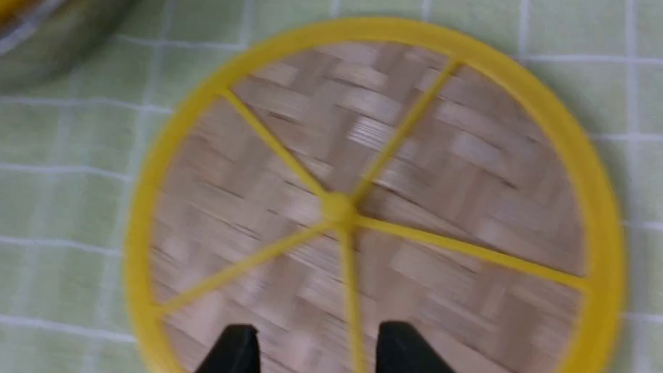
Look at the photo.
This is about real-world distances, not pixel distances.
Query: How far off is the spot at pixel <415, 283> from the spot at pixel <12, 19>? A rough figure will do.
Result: I'd say 0.23 metres.
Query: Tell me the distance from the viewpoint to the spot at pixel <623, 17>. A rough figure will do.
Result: Looks like 0.32 metres.
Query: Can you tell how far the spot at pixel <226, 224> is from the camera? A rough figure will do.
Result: The camera is 0.30 metres from the spot at pixel <226, 224>.
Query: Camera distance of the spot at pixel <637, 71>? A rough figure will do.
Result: I'd estimate 0.31 metres.
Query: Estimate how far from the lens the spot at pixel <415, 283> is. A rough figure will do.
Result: That's 0.27 metres.
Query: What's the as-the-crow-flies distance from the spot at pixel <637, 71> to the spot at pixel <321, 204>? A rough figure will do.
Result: Somewhere around 0.16 metres.
